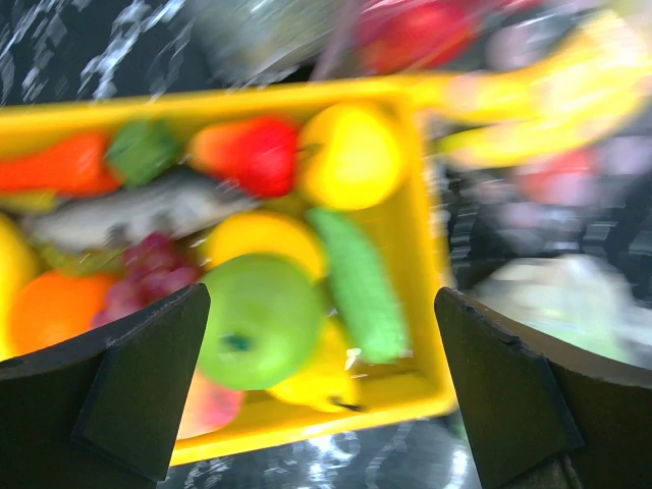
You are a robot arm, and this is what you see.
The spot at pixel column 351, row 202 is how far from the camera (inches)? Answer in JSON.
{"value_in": 11.3}
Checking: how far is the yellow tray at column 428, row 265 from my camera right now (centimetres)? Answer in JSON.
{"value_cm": 28.8}
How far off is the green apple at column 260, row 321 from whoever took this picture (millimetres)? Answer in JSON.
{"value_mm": 206}
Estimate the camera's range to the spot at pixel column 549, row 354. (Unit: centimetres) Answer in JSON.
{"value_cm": 8.6}
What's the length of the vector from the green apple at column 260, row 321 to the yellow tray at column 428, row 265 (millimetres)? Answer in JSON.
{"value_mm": 138}
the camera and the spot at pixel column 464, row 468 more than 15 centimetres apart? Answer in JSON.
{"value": true}
